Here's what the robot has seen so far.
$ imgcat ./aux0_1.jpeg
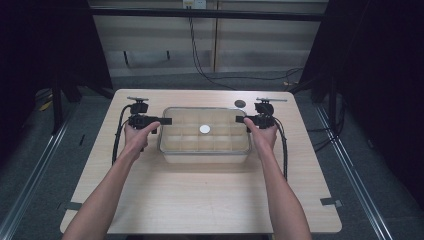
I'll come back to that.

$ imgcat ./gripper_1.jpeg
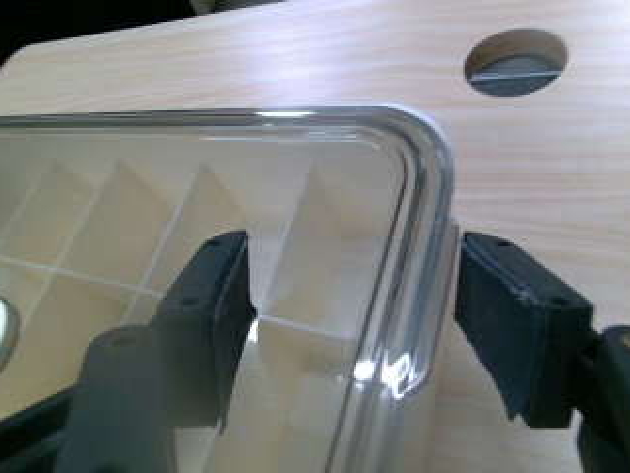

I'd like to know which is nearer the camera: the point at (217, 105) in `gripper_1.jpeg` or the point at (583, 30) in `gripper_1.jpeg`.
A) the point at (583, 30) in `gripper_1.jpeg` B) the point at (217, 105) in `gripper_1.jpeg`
A
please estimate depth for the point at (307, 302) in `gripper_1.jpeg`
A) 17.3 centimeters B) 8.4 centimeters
A
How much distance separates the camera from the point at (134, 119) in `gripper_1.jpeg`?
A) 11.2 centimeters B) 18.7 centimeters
B
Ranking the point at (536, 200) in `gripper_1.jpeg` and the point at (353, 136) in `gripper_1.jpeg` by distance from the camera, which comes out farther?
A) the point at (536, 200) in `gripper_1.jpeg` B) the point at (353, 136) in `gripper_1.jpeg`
A
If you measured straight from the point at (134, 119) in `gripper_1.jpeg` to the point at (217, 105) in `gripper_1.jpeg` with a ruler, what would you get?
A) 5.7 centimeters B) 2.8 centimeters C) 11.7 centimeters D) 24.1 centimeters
C
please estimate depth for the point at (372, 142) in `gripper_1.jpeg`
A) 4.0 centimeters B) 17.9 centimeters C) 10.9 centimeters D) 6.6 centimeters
C
